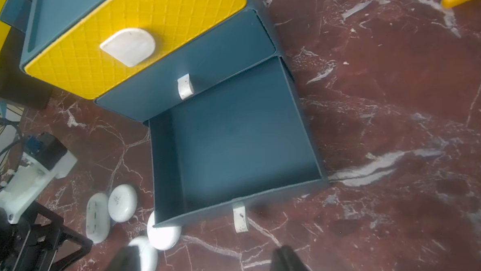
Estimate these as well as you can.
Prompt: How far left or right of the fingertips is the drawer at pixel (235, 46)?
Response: Right: 29 mm.

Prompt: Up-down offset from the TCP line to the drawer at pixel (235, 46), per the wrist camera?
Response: Up: 17 mm.

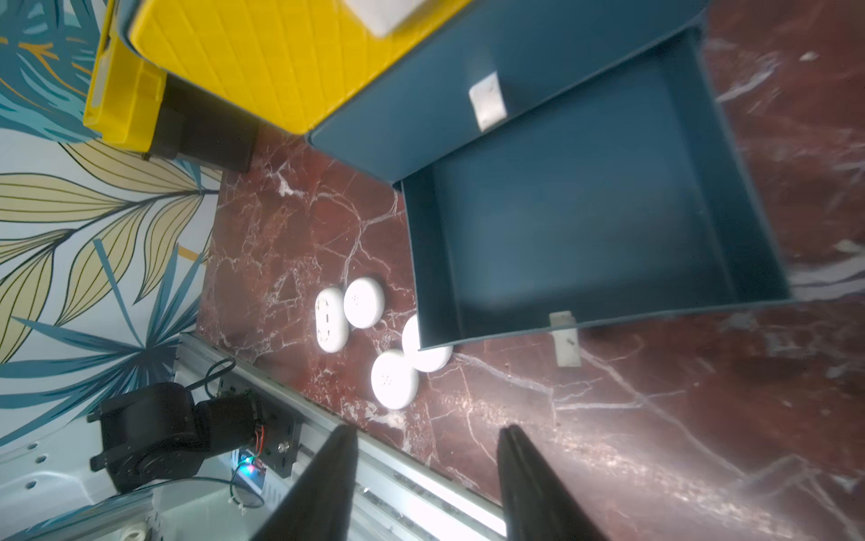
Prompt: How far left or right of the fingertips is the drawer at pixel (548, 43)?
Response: Right: 53 mm.

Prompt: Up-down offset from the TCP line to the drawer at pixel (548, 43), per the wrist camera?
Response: Up: 110 mm.

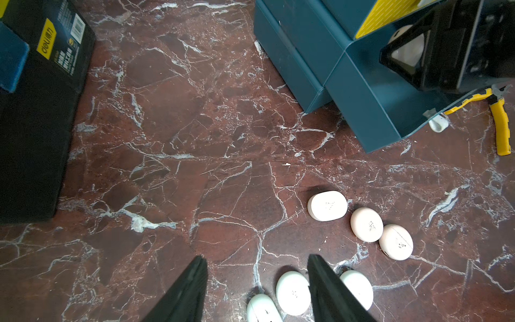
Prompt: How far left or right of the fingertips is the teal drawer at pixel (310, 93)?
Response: Right: 89 mm.

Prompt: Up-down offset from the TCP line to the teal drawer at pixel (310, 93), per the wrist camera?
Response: Up: 46 mm.

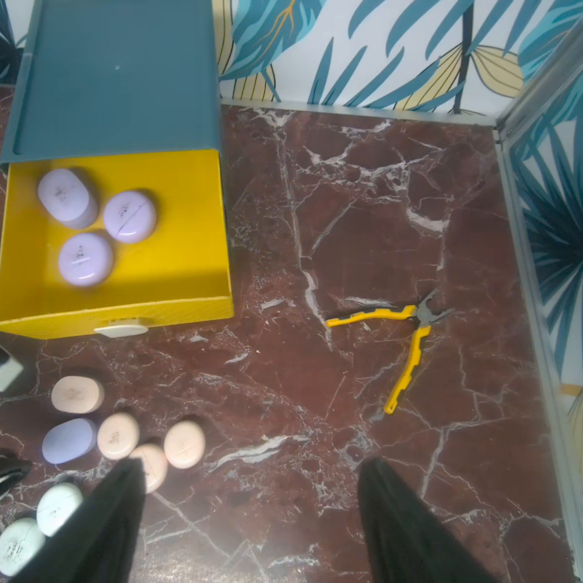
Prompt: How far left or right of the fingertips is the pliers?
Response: Right: 233 mm.

